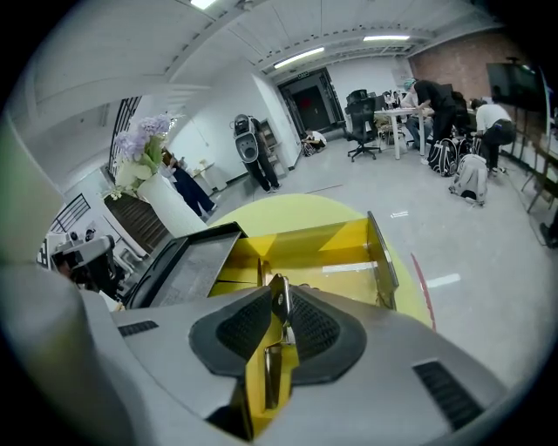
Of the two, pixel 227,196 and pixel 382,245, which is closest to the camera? Pixel 382,245
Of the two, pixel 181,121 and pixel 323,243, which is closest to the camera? Pixel 323,243
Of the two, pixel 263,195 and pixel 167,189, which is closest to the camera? Pixel 167,189
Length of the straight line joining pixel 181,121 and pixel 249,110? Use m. Around 2.19 m
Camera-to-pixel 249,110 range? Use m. Around 2.33 m
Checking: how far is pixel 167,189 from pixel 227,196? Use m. Around 2.89 m
